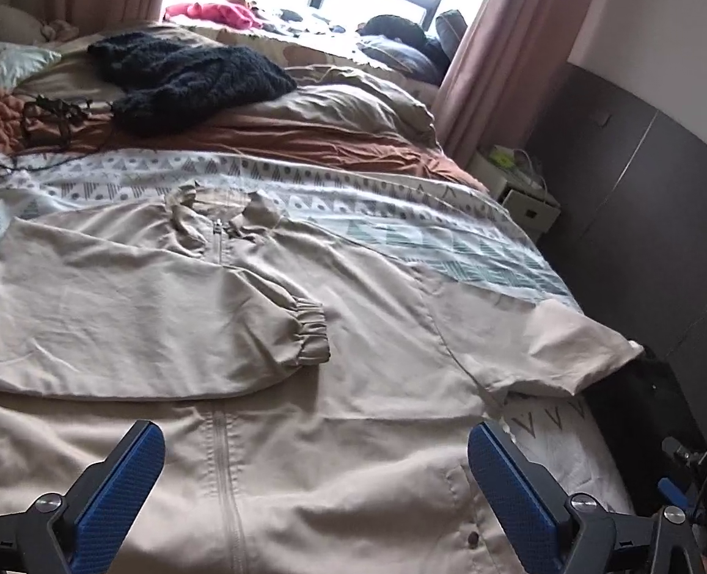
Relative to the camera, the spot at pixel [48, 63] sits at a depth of 23.5 inches.
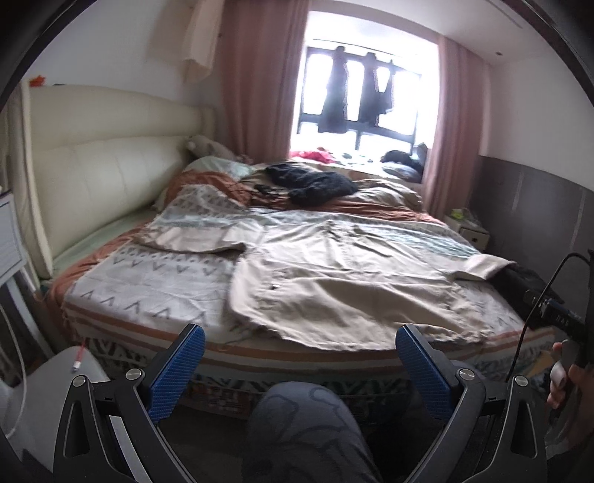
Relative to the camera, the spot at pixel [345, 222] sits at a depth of 41.0 inches.
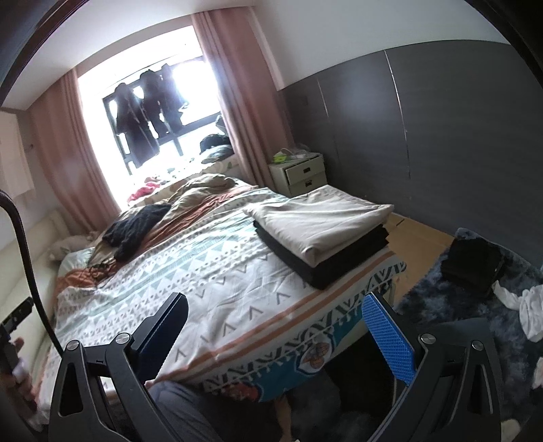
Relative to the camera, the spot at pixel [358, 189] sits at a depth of 63.7 inches.
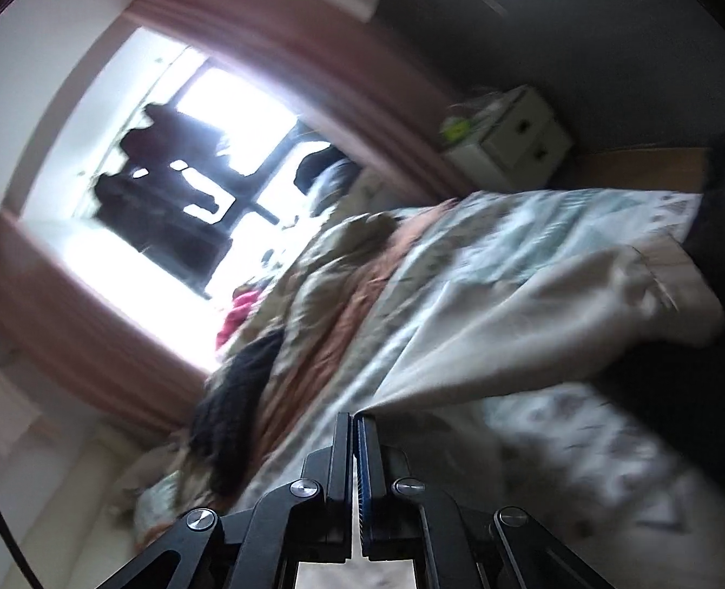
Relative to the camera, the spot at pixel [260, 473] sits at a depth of 26.9 inches.
